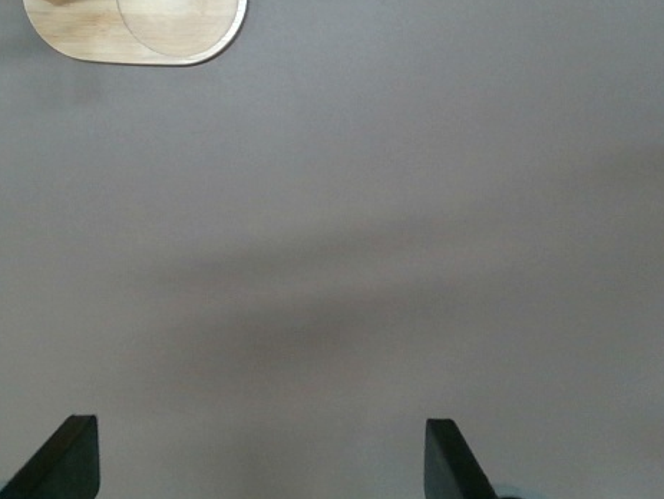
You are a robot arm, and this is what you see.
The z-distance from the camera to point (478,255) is 60.2 centimetres.
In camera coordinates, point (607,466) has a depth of 67.3 centimetres.
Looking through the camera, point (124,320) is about 59.8 centimetres away.
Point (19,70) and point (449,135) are 44.0 centimetres apart.
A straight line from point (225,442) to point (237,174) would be 30.7 centimetres long.
